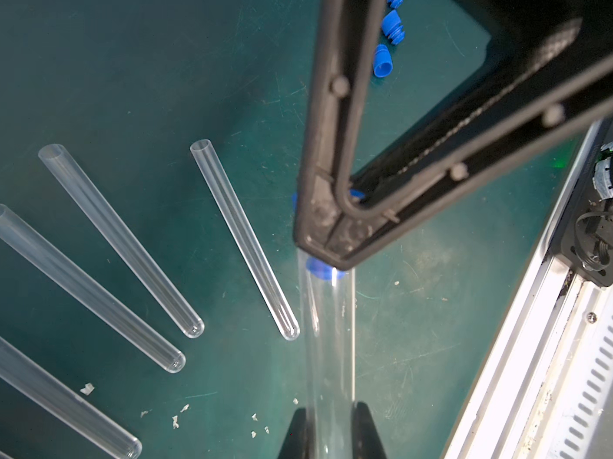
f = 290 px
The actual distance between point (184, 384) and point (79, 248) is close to 111 mm.
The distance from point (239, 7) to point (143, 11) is 68 mm.
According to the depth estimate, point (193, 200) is 220 mm from the camera.
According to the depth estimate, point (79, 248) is 208 mm from the camera.
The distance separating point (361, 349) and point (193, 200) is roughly 166 mm.
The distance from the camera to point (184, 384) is 209 mm.
